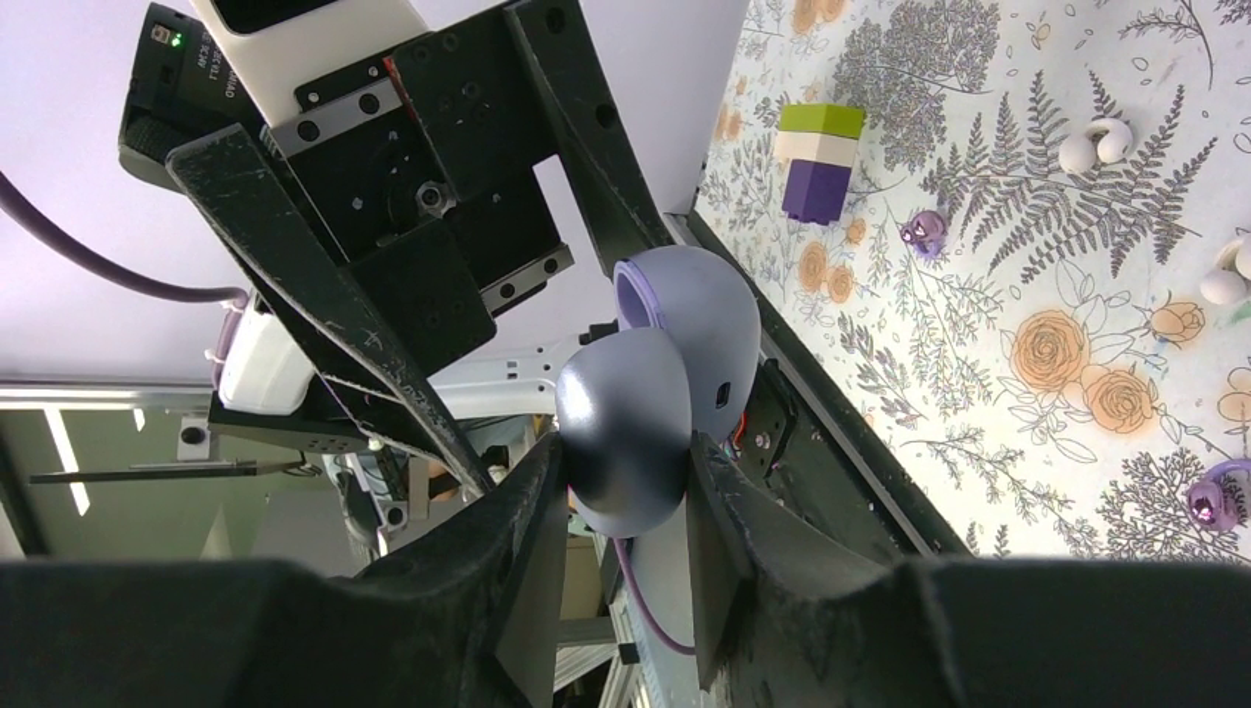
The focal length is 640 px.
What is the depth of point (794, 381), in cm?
52.3
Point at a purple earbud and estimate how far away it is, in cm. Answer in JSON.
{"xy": [1210, 500], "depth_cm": 22.9}
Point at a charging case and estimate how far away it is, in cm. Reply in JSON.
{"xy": [683, 294], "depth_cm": 13.3}
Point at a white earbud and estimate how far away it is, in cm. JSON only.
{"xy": [1105, 129], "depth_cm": 28.0}
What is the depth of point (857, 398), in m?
0.443
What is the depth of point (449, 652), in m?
0.052
